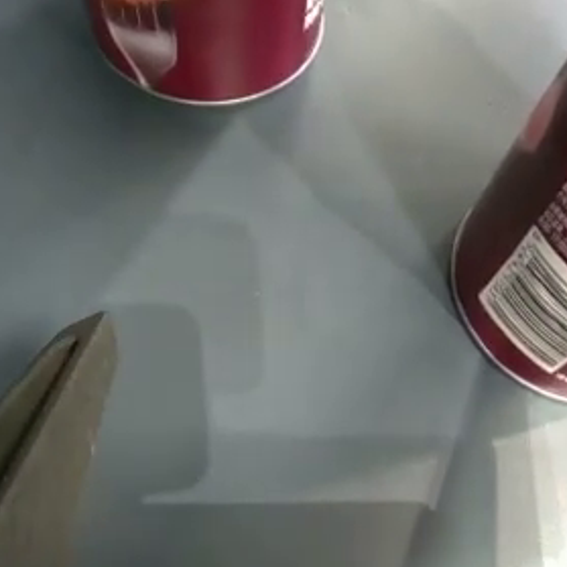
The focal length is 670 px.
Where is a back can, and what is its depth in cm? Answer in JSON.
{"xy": [208, 43], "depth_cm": 15.0}
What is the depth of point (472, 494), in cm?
14.7
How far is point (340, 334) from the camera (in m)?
0.155
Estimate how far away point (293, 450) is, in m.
0.145
